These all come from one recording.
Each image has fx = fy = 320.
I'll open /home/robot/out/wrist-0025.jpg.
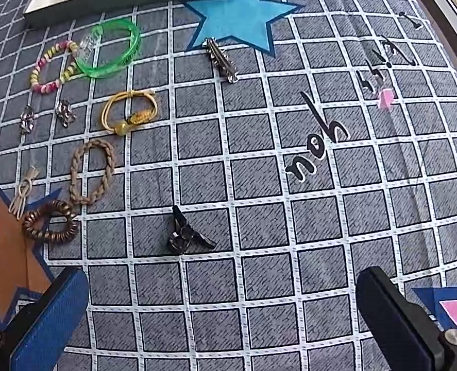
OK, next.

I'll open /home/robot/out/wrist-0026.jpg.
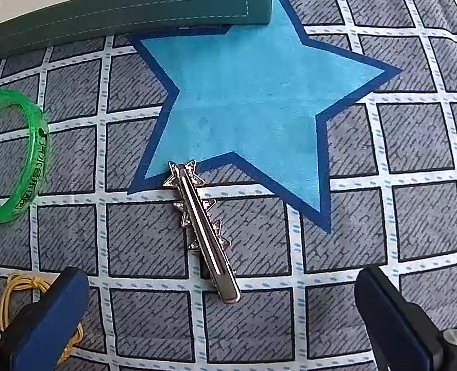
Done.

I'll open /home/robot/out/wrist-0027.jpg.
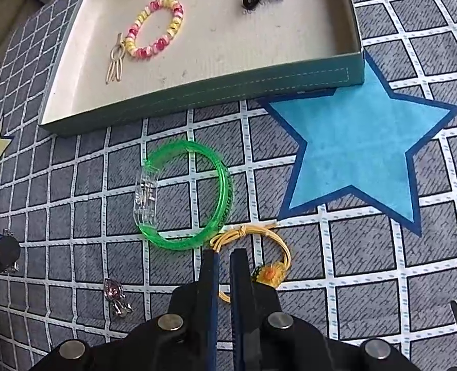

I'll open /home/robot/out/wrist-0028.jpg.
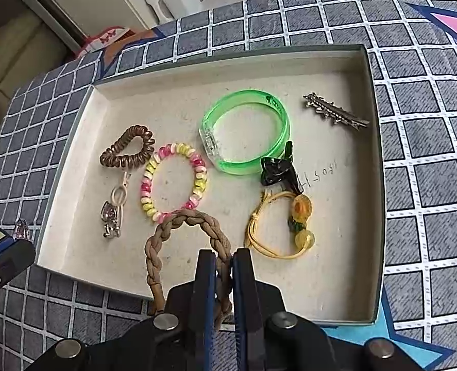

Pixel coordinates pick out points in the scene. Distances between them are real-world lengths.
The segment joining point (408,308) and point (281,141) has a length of 15 cm.
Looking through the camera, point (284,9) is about 31 cm away.
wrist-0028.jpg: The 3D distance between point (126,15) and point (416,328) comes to 127 cm.
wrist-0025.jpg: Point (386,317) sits 9 cm from the camera.
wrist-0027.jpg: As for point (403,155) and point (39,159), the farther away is point (39,159).
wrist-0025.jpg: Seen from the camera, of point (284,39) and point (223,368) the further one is point (284,39).
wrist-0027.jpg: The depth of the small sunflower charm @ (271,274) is 19 cm.
